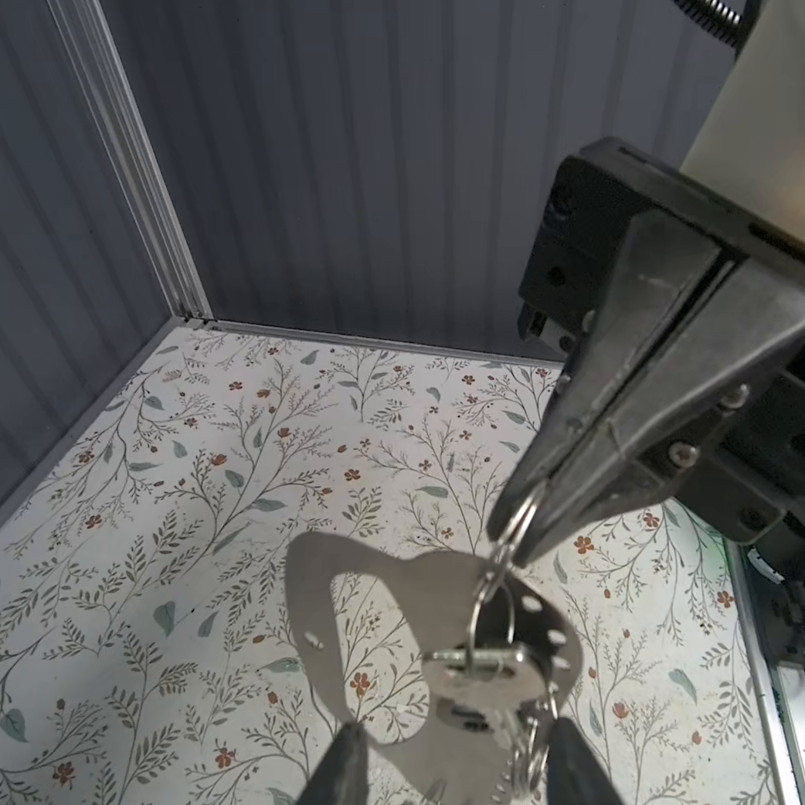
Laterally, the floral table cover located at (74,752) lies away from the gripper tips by eleven inches to the left.
